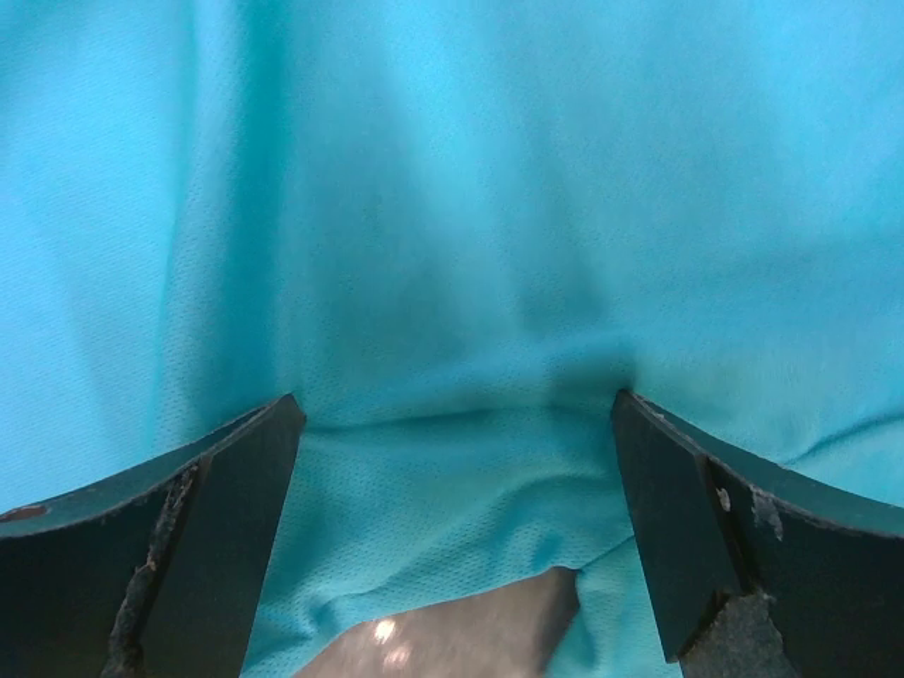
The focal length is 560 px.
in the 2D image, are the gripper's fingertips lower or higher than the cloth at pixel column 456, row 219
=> Lower.
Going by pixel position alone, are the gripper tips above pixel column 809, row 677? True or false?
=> True.
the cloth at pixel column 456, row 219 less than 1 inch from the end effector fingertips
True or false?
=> False.
